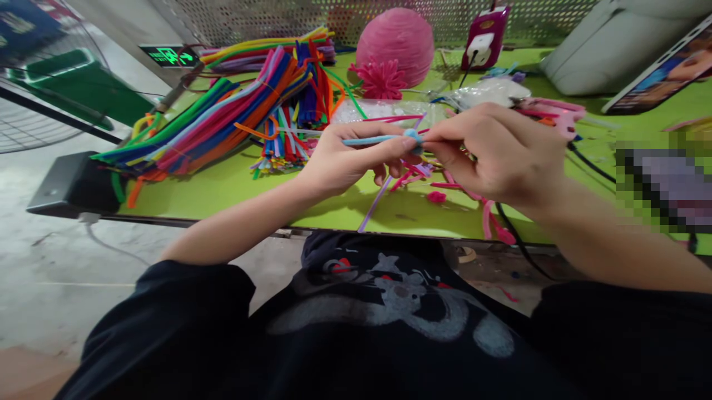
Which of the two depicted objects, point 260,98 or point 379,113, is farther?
point 379,113

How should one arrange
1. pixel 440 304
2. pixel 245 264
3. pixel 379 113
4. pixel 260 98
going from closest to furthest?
pixel 440 304 → pixel 260 98 → pixel 379 113 → pixel 245 264

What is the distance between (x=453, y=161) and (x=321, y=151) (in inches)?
4.42

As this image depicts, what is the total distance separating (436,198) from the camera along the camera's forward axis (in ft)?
0.81

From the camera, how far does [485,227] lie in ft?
0.74

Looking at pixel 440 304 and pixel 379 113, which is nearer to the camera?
pixel 440 304

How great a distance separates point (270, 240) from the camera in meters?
1.10

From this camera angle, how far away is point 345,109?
0.33 metres

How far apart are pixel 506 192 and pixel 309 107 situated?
336mm

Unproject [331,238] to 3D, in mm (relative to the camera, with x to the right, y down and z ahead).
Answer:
(-68, 117, 418)

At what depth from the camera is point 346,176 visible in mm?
154

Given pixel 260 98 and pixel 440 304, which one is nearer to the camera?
pixel 440 304

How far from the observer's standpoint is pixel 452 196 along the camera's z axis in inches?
10.00

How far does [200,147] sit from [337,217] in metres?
0.26

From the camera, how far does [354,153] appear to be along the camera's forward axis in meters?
0.14

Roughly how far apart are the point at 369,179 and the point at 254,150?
22.8cm

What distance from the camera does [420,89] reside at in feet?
1.23

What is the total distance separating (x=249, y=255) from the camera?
1.07 metres

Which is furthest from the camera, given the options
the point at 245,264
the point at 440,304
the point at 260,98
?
the point at 245,264

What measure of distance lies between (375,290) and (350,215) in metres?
0.12

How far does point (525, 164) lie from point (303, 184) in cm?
16.5

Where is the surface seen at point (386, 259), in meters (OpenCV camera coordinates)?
(0.049, 0.135, 0.308)

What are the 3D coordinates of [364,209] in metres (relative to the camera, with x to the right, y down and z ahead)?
(0.007, 0.015, 0.248)
